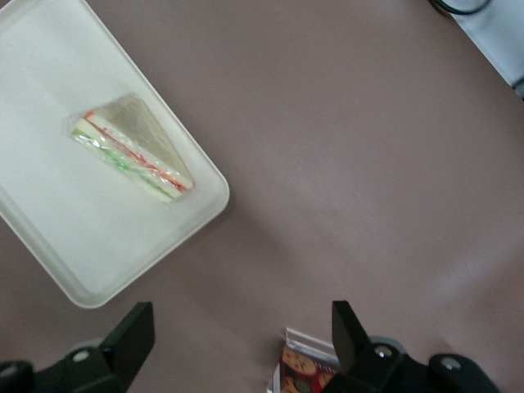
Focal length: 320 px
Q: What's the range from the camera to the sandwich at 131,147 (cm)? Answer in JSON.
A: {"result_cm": 33.6}
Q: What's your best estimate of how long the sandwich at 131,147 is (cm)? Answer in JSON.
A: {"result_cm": 14.5}
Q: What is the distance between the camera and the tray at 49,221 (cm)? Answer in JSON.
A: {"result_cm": 42.7}
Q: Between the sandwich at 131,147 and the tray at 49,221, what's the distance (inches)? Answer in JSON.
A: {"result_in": 7.7}
